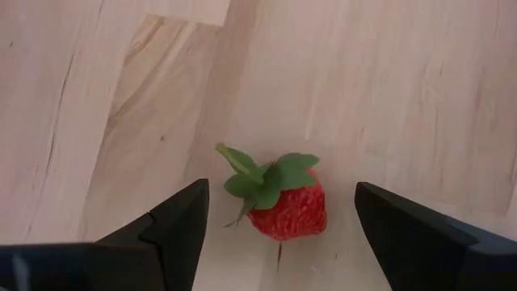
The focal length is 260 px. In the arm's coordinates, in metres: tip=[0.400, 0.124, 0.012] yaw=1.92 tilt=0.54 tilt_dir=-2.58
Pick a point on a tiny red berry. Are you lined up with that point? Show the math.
Tiny red berry: pixel (284, 207)
Going straight down, the gripper lands at: (281, 191)
Gap right in the picture ≈ 0.002 m
Gap up in the picture ≈ -0.006 m
Picture right, in the arm's axes = (cos(yaw), sin(yaw)) = (cos(1.92), sin(1.92)) = (-0.342, 0.940)
Picture up, in the arm's axes = (-sin(yaw), cos(yaw)) = (-0.940, -0.342)
Move = gap right · picture right + gap up · picture up = 0.002 · (-0.342, 0.940) + (-0.006) · (-0.940, -0.342) = (0.005, 0.004) m
New position = tip + move = (0.400, 0.124) + (0.005, 0.004) = (0.405, 0.128) m
Distance to move = √(0.005² + 0.004²) = 0.006 m
Lined up (within 0.02 m)? 0.006 < 0.02, so yes
